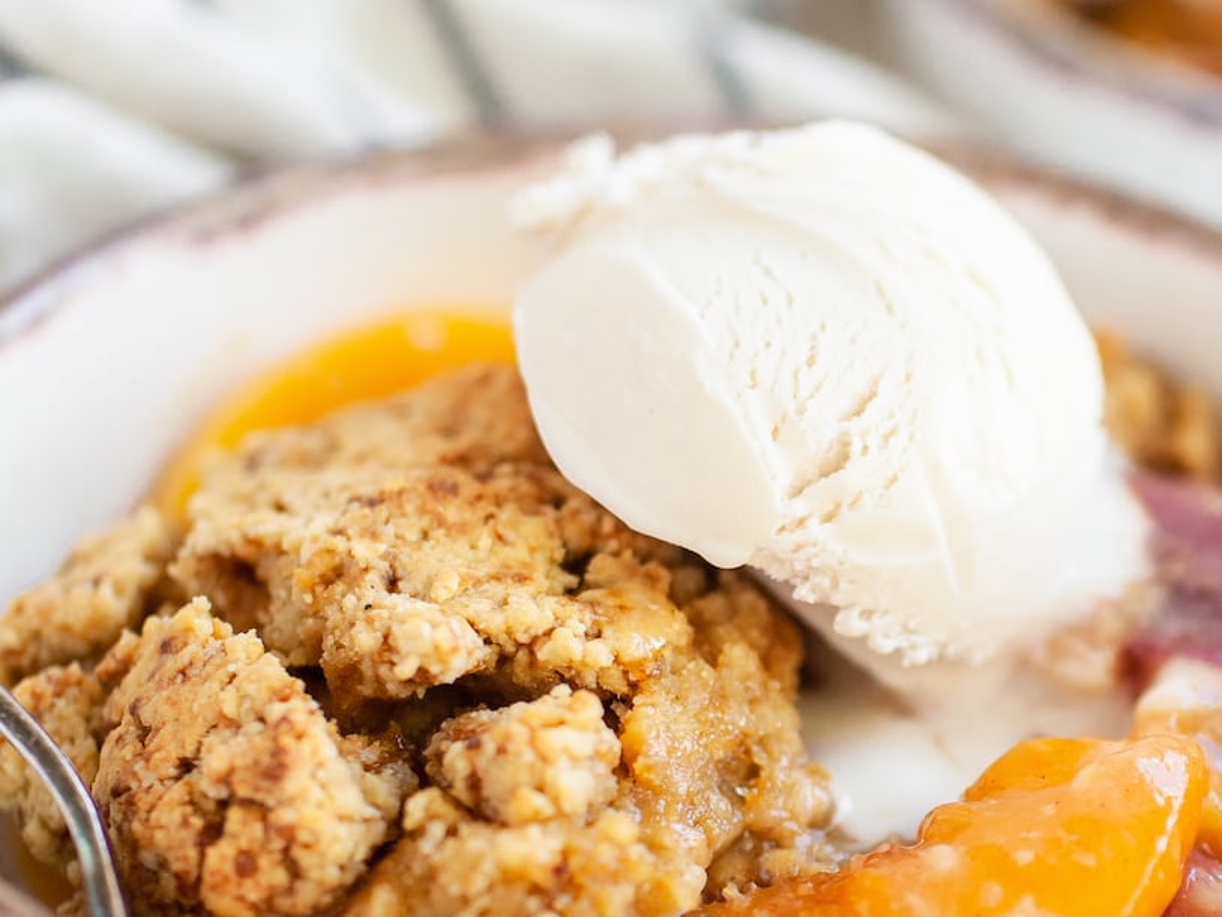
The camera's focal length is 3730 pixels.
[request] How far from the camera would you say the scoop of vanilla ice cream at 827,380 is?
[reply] The scoop of vanilla ice cream at 827,380 lies at roughly 341 millimetres from the camera.
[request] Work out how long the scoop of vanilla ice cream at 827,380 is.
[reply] Judging from the image, the scoop of vanilla ice cream at 827,380 is about 66 millimetres long.
